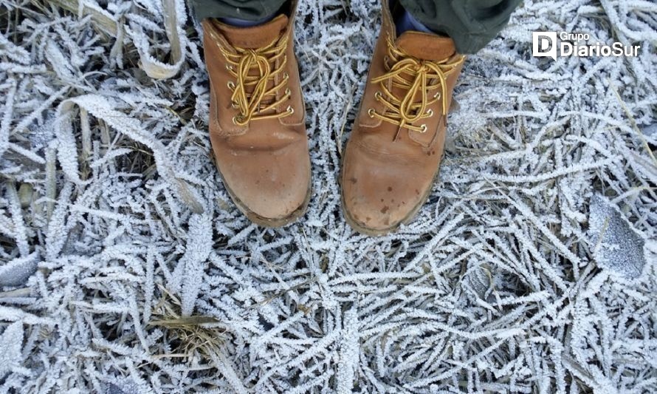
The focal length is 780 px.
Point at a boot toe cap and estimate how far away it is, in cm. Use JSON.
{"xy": [269, 185], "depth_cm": 89.4}
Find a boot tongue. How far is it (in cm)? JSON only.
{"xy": [253, 32], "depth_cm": 79.1}
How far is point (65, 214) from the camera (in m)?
0.913
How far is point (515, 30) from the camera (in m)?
0.982
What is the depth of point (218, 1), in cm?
72.9
